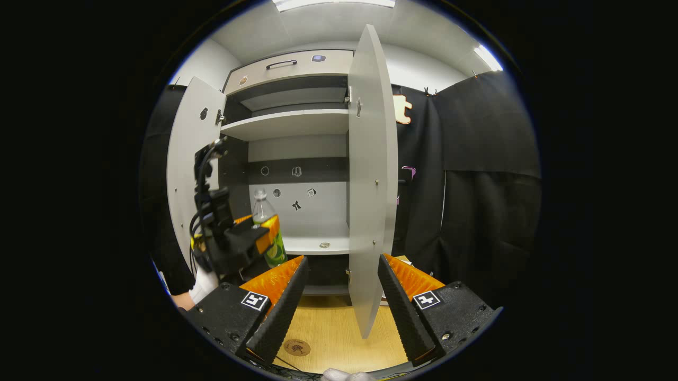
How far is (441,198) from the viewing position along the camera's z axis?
3.666 feet

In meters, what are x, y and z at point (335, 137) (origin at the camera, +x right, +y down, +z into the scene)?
(-0.018, -0.343, 0.685)

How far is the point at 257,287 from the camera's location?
8.6cm

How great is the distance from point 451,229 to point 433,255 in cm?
34.9

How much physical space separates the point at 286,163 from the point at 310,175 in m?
0.13

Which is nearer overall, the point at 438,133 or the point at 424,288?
the point at 424,288

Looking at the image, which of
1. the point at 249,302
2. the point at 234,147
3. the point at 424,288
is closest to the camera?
the point at 249,302

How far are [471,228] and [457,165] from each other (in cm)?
55.2

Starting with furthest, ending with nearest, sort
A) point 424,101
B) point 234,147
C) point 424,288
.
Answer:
1. point 424,101
2. point 234,147
3. point 424,288

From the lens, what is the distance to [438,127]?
3.307 ft

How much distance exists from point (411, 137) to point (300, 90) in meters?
0.93

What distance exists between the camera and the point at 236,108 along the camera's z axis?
0.46 m

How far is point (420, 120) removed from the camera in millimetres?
1007

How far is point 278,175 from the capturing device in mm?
718

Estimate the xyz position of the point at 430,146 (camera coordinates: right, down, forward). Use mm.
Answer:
(733, -521, 1049)

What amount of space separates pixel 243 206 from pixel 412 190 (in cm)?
112.2

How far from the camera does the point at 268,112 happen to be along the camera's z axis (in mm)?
628

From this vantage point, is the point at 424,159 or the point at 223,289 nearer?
the point at 223,289

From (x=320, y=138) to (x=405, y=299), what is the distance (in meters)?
0.75

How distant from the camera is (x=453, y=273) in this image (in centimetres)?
91.3

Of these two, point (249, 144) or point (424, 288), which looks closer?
point (424, 288)

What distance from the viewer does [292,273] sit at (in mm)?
118

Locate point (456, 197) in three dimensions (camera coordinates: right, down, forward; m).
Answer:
(0.908, -0.050, 0.985)
